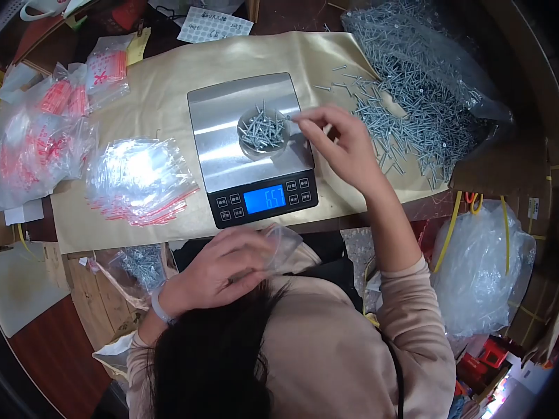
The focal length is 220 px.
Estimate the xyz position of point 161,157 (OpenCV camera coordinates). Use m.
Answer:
(-0.185, -0.083, 0.297)

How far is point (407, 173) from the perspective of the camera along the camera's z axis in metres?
0.373

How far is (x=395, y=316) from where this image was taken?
240mm

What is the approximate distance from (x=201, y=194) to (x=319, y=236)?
234mm

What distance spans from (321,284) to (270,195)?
0.165 metres

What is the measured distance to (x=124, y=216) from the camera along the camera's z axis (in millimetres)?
291

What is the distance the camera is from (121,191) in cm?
28.5

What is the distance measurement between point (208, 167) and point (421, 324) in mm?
361

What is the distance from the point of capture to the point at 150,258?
483mm

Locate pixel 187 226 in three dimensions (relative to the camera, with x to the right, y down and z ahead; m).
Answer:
(-0.148, 0.027, 0.322)

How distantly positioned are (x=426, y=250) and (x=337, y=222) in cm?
47.0

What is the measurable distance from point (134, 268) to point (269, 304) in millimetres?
444

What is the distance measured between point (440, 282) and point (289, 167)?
0.528m

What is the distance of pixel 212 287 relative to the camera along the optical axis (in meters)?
0.201

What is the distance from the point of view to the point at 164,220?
1.023 ft

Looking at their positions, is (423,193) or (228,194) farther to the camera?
(423,193)

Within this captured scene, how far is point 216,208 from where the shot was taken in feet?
1.021

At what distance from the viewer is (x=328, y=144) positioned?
22.5 centimetres

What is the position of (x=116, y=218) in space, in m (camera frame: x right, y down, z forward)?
(-0.280, 0.016, 0.294)

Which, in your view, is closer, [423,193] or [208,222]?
[208,222]
